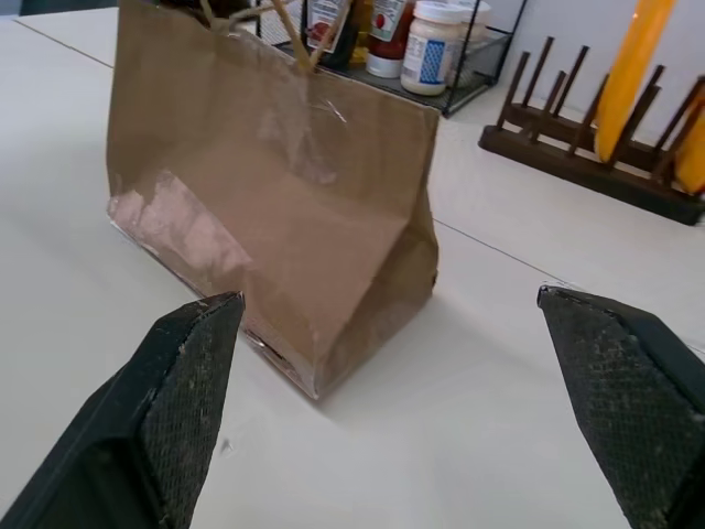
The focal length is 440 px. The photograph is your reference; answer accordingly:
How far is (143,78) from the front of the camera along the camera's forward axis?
0.239 meters

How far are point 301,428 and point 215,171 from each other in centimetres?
13.7

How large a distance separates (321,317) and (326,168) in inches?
2.68

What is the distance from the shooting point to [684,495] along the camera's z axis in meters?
0.060

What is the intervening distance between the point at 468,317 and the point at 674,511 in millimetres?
193

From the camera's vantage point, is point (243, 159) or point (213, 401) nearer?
point (213, 401)

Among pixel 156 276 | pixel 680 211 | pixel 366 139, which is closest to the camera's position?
pixel 366 139

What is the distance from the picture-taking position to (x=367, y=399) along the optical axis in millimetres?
208

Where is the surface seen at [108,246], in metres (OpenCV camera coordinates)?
(-0.149, -0.011, 0.271)

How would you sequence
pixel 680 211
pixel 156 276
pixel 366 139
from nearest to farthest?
1. pixel 366 139
2. pixel 156 276
3. pixel 680 211

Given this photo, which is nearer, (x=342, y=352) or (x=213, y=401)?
(x=213, y=401)

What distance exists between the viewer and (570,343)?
9.0 cm

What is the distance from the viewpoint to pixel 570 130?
44.6cm

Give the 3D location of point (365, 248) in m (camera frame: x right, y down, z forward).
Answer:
(0.008, -0.007, 0.191)

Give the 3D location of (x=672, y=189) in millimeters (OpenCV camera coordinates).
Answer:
(299, -68, 394)

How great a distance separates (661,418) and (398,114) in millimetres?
142

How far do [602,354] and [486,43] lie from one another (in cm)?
58.0

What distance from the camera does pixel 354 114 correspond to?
0.607 feet

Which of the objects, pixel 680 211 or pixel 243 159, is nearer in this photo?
pixel 243 159

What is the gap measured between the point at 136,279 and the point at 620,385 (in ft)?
0.817

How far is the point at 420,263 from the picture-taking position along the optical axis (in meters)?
0.217

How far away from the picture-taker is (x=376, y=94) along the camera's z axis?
177mm

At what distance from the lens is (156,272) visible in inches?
10.22
